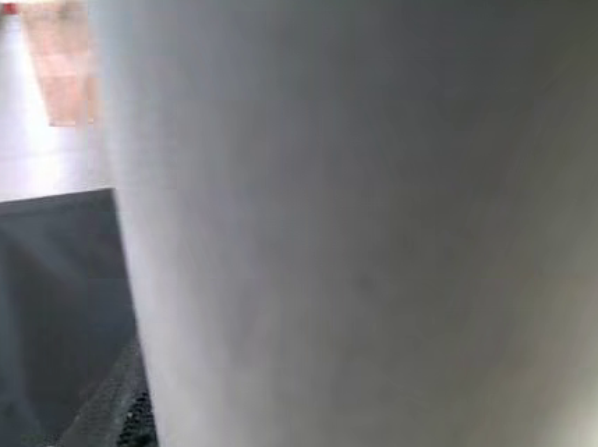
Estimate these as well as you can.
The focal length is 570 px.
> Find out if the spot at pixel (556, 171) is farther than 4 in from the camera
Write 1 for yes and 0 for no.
0
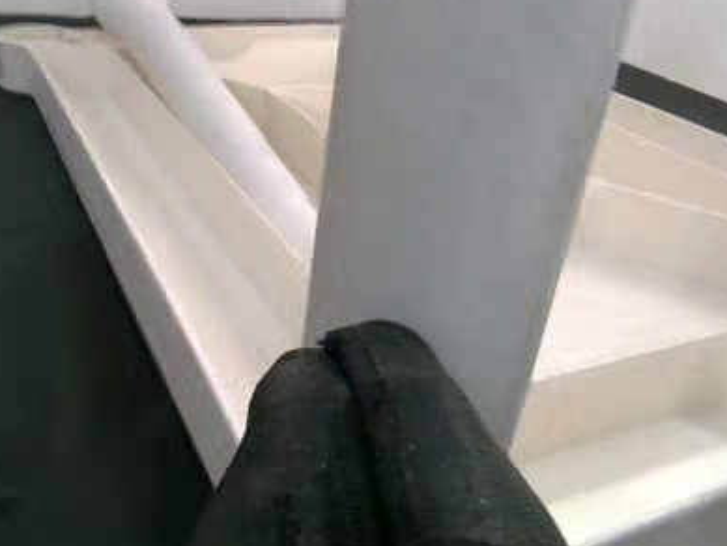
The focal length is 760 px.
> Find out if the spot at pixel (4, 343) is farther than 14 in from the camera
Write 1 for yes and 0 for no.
0
